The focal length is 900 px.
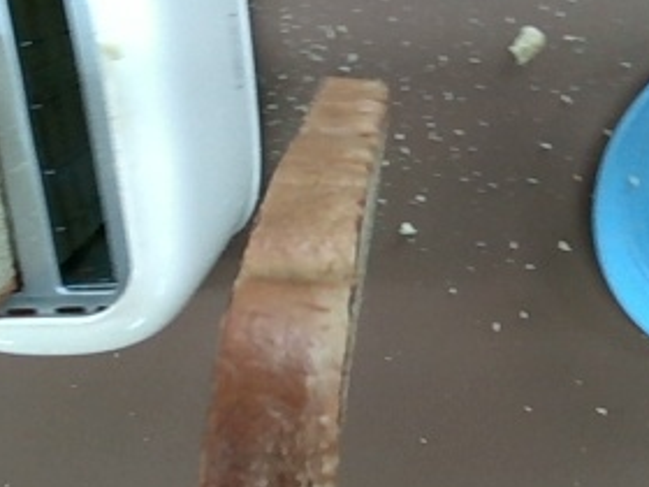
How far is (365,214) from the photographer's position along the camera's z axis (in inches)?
7.17

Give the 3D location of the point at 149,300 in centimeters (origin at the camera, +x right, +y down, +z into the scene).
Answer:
(-7.3, 2.3, 37.3)

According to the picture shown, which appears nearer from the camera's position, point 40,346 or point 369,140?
point 369,140

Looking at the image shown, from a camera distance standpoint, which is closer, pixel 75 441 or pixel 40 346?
pixel 40 346

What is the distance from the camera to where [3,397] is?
23.48 inches

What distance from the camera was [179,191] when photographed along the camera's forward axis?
0.364 m

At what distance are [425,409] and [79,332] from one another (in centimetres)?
25.3

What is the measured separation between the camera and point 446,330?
538 mm

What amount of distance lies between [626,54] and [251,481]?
1.337 feet

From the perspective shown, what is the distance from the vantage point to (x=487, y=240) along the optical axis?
51.4cm

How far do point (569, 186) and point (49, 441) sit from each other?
0.375 meters

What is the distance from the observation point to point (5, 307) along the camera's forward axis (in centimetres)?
38.3

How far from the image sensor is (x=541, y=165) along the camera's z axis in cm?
49.4

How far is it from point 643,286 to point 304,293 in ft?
1.338

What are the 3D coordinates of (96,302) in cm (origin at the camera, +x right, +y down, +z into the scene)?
(-9.6, 2.5, 37.9)

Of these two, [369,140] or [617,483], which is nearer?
[369,140]

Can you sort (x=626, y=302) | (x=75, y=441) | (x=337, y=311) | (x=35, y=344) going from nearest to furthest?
(x=337, y=311), (x=35, y=344), (x=626, y=302), (x=75, y=441)

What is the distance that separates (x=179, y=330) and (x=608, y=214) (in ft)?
0.867

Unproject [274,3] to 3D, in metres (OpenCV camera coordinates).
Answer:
(-0.027, -0.129, 0.480)

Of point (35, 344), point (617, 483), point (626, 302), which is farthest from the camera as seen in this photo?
point (617, 483)

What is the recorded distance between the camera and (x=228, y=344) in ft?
0.406

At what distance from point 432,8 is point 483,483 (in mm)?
297

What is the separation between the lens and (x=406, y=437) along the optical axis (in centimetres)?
56.8
